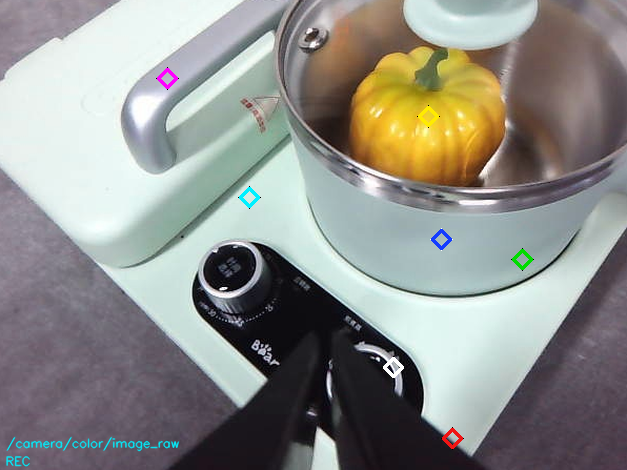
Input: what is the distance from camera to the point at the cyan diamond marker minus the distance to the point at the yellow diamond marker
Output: 2.4 inches
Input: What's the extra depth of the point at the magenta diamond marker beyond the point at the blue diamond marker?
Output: 1.9 inches
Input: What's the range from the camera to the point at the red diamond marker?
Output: 8.0 inches
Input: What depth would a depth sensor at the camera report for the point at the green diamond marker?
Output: 8.2 inches
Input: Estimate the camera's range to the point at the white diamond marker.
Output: 8.0 inches
